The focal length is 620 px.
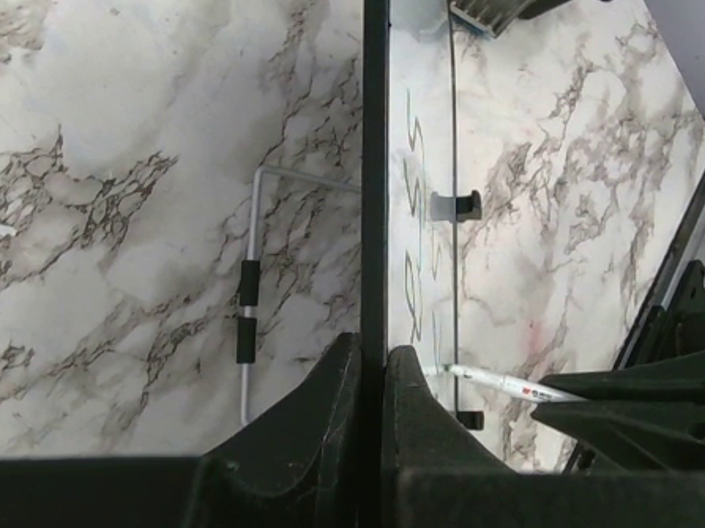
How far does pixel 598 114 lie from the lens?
0.587m

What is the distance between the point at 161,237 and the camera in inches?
13.21

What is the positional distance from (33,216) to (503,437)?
13.58 inches

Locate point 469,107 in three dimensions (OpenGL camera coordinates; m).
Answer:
(0.092, 0.123, -0.484)

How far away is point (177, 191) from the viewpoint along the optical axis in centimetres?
34.4

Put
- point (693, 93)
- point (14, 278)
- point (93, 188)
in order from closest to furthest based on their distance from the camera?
point (14, 278)
point (93, 188)
point (693, 93)

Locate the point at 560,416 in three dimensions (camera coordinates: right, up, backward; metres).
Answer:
(0.104, -0.076, -0.299)

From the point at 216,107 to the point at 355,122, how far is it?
9.7 centimetres

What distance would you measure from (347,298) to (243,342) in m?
0.078

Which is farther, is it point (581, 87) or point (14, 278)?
point (581, 87)

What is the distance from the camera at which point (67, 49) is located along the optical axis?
32.2 cm

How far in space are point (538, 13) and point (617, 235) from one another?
0.218 m

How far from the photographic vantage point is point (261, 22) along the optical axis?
38.7 cm

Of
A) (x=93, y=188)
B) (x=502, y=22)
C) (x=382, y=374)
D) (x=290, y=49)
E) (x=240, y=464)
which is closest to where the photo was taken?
(x=240, y=464)

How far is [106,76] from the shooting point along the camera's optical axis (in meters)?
0.331

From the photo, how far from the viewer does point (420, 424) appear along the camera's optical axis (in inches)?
3.61

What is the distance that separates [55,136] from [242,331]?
13.5 cm

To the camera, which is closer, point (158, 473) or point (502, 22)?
point (158, 473)

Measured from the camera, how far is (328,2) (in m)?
0.419

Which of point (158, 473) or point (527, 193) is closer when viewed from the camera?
point (158, 473)

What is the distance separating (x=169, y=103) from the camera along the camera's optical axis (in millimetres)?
348

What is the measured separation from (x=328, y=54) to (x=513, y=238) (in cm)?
20.4

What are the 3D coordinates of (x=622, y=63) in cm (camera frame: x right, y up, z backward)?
(27.9, 20.7, -62.4)
